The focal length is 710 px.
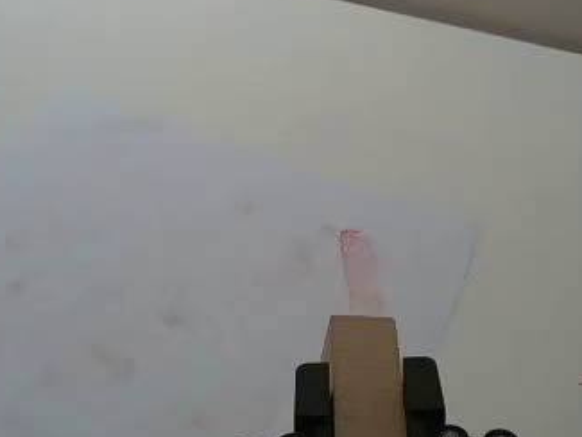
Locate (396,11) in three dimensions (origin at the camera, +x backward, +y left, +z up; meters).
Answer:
(-0.421, -0.064, 0.125)

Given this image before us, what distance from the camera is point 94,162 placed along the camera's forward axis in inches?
12.85

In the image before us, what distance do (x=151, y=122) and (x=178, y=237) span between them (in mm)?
75

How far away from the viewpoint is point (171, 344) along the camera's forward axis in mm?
262

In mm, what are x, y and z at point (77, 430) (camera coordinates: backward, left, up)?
(-239, 70, -70)

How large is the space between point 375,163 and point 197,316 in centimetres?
11.3

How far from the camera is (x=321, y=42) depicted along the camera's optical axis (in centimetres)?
39.1

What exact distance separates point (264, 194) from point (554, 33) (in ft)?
0.675

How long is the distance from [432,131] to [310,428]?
0.217 metres

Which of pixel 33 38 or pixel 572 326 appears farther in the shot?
pixel 33 38

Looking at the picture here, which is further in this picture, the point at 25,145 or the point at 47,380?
the point at 25,145

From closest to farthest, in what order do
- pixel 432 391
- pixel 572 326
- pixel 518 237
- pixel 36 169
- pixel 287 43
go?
pixel 432 391
pixel 572 326
pixel 518 237
pixel 36 169
pixel 287 43

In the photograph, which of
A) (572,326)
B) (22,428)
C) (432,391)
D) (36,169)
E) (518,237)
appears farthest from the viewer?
(36,169)

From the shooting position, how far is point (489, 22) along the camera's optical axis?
404 millimetres

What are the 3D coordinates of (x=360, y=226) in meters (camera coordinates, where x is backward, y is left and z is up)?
(-0.302, -0.030, -0.003)

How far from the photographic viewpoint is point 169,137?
13.32 inches

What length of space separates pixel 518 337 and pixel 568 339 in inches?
0.78

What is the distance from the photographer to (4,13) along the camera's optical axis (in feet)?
1.336

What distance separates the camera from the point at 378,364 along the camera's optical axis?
6.67 inches

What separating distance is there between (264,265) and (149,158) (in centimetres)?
8.2

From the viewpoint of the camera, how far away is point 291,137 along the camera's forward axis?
0.339 metres

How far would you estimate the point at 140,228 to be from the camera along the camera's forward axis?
30.0 centimetres

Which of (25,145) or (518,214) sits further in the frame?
(25,145)
